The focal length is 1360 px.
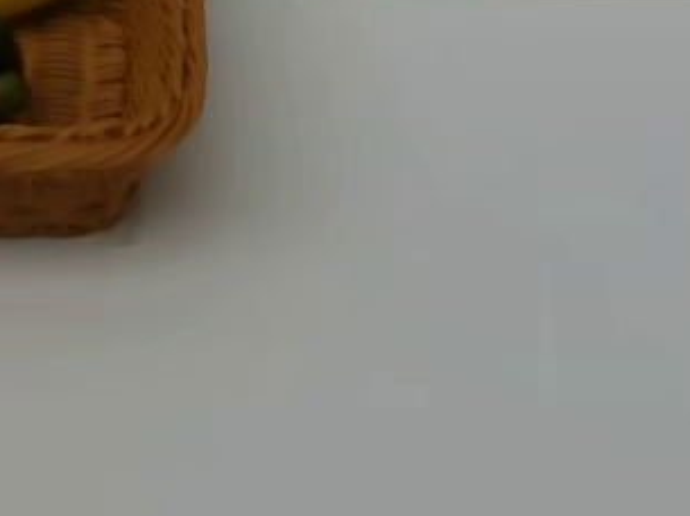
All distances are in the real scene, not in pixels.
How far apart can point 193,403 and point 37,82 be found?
191 mm

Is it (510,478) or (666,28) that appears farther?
(666,28)

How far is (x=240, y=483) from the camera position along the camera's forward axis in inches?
17.94

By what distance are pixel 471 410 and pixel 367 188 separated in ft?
0.419

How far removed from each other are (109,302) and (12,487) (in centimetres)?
9.2

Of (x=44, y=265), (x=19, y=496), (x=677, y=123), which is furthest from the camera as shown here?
(x=677, y=123)

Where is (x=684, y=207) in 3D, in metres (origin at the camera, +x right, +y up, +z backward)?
(0.144, 0.022, -0.579)

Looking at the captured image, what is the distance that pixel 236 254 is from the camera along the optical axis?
0.541 meters

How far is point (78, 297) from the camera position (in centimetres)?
51.8

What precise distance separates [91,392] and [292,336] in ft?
0.252

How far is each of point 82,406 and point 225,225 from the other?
0.356 ft

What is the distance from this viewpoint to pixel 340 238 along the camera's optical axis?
551 millimetres

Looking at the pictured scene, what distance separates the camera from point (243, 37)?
0.653 metres

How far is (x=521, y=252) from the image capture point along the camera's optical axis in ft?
1.810

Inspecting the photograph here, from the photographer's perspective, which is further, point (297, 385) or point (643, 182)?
point (643, 182)

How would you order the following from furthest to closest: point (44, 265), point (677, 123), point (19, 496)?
1. point (677, 123)
2. point (44, 265)
3. point (19, 496)

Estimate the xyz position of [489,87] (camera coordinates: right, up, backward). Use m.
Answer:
(0.067, 0.078, -0.636)

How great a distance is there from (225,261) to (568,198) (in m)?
0.150

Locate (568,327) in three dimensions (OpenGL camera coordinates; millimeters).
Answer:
(86, -26, -521)

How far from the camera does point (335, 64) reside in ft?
2.101

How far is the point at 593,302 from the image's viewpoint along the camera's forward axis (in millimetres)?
532

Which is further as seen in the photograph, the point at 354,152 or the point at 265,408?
the point at 354,152

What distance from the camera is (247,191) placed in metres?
0.570
